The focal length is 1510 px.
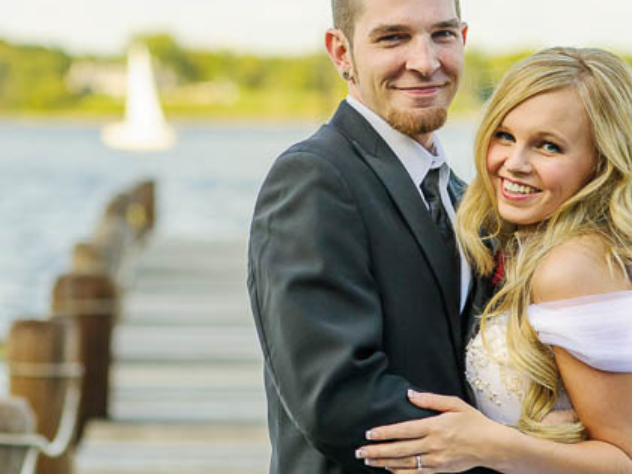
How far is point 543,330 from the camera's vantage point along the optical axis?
109 inches

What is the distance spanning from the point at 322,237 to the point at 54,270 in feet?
108

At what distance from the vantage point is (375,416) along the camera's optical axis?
2.63 m

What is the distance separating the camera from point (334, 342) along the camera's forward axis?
2622 mm

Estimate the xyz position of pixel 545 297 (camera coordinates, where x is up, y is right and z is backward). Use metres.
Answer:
(-0.11, 0.42, -2.80)

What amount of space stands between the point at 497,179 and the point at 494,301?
0.78ft

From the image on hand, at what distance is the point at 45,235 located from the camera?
46.0 metres

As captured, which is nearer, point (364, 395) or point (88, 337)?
point (364, 395)

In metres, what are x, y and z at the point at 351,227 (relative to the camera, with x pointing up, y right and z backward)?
(0.02, 0.06, -2.72)

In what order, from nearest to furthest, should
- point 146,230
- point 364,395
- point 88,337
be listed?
point 364,395, point 88,337, point 146,230

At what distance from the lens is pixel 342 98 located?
3064mm

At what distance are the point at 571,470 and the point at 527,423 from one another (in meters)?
0.12

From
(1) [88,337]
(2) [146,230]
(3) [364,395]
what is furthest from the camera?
(2) [146,230]

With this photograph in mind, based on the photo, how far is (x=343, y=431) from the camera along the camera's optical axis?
2.64 m

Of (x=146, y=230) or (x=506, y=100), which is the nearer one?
(x=506, y=100)

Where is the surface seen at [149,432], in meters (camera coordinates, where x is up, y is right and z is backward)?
(-1.11, -0.94, -8.53)

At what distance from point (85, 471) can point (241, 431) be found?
4.32ft

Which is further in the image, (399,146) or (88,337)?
(88,337)

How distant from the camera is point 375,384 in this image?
264cm

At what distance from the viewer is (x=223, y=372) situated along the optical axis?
1085 cm

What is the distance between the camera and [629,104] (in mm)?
2864

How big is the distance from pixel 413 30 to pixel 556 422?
2.52 ft

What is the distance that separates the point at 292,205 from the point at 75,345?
538 cm
